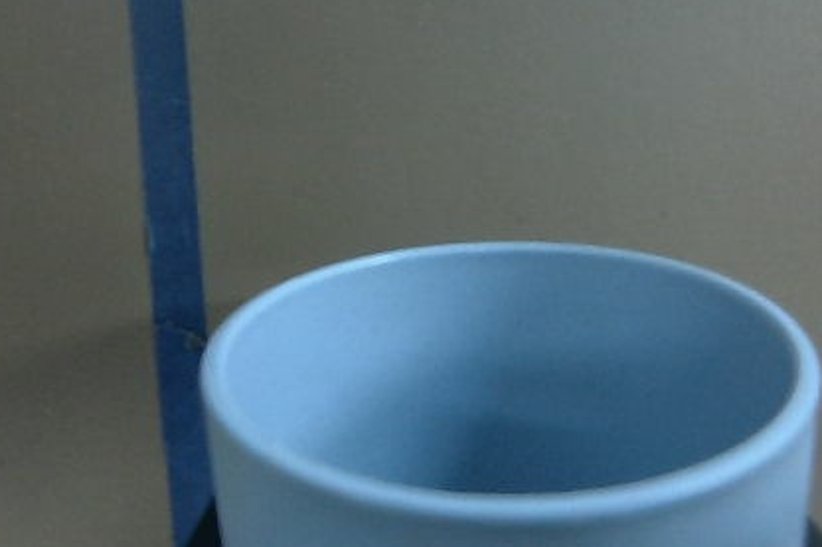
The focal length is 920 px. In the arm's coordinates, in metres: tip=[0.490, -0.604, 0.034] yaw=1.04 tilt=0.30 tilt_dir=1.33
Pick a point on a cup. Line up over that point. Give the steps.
Cup: pixel (491, 447)
Where the gripper would land: (490, 511)
Offset right in the image ≈ 0.001 m
Offset up in the image ≈ 0.011 m
Image right, in the arm's axes = (cos(yaw), sin(yaw)) = (cos(1.04), sin(1.04)) = (0.506, 0.862)
Image up, in the arm's axes = (-sin(yaw), cos(yaw)) = (-0.862, 0.506)
Move = offset right × image right + offset up × image up = 0.001 × (0.506, 0.862) + 0.011 × (-0.862, 0.506) = (-0.009, 0.006) m
Goal = tip + move = (0.490, -0.604) + (-0.009, 0.006) = (0.481, -0.598) m
Distance to move = √((-0.009)² + 0.006²) = 0.011 m
Lined up before the move (within 0.02 m)? 0.011 < 0.02, so yes
